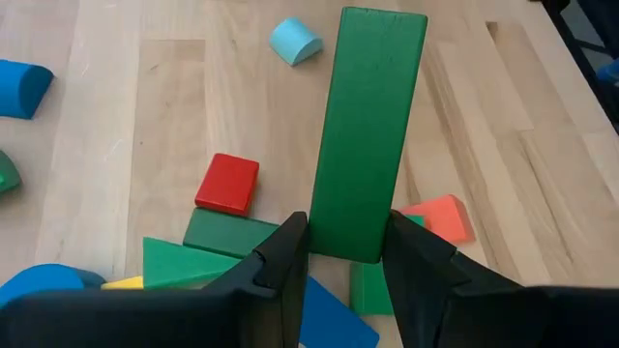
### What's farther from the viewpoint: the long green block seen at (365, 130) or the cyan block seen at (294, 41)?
Of the long green block seen at (365, 130) and the cyan block seen at (294, 41), the one farther from the camera is the cyan block.

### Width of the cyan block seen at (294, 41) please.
The true width of the cyan block seen at (294, 41) is 36 mm.

